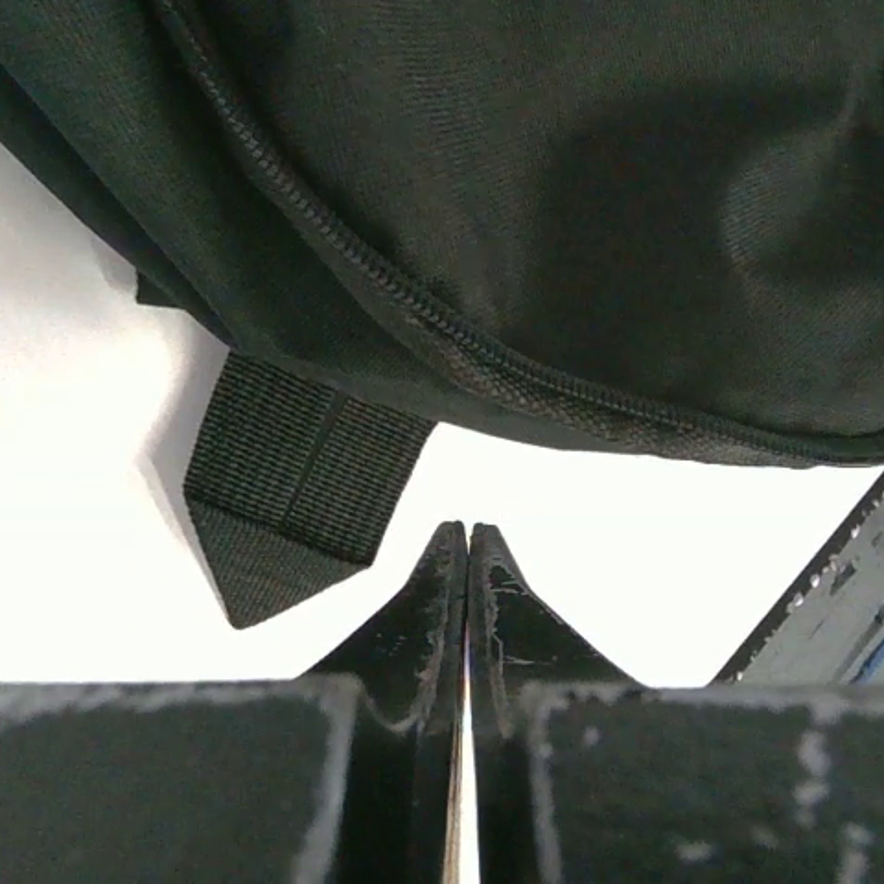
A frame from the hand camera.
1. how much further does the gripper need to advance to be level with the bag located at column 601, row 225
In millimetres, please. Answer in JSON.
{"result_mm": 65}
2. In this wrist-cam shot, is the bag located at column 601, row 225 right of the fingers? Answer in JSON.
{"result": true}
